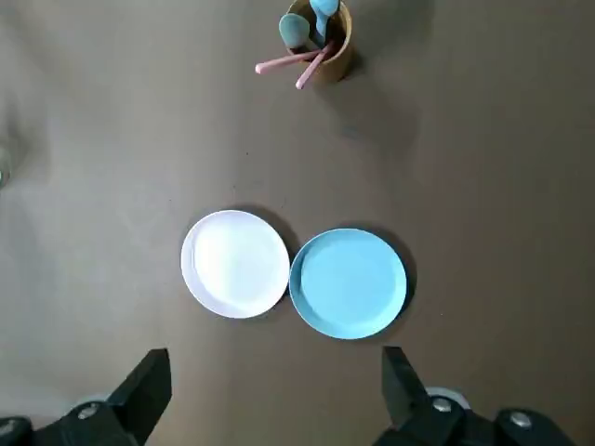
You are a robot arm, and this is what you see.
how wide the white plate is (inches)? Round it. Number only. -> 7
